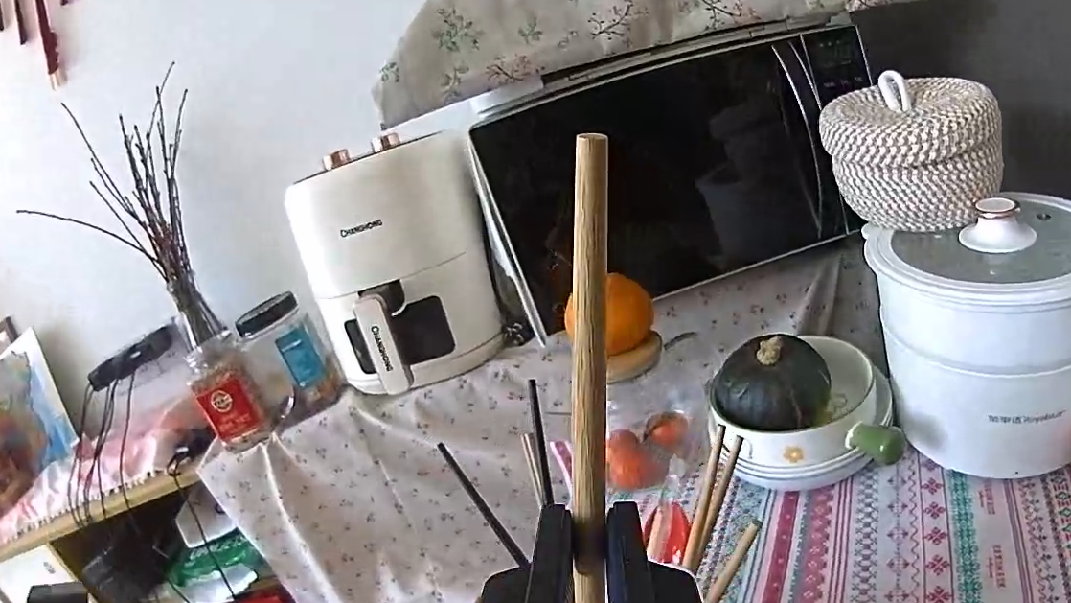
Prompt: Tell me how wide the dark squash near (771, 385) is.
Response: Around 10 centimetres

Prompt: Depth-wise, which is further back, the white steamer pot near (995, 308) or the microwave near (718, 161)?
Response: The microwave

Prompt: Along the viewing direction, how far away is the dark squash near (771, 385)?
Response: Around 47 centimetres

